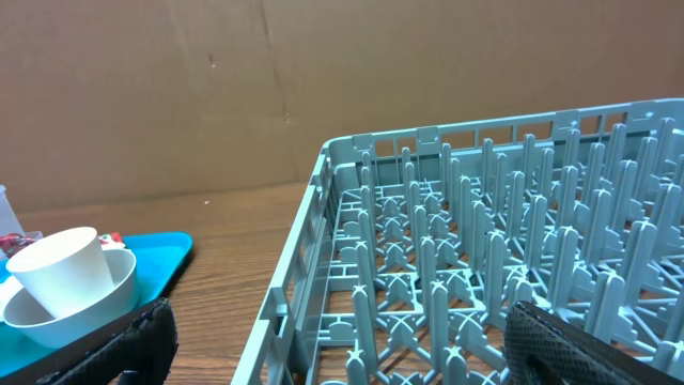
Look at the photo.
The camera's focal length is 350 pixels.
claw tip to the bowl at (53, 332) distance (centimeters): 36
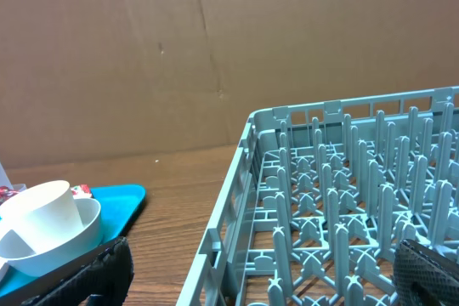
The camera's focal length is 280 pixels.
claw tip to the bowl at (35, 263) distance (centimeters): 36
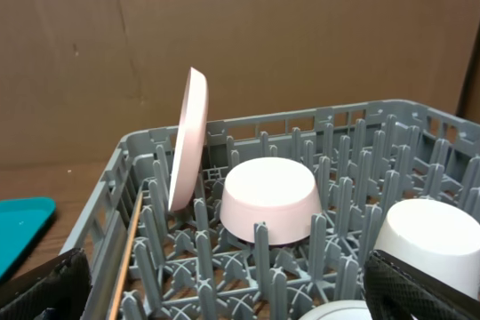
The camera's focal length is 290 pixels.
claw tip to the thin wooden stick at (123, 270) distance (centimeters): 26
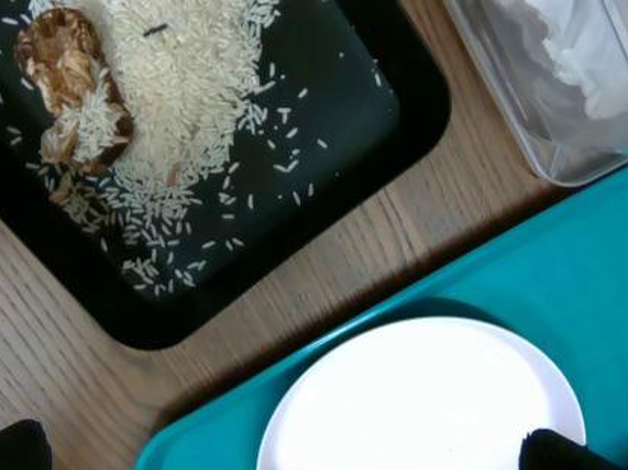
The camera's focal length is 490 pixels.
claw tip to the teal tray at (624, 279) distance (centimeters): 27
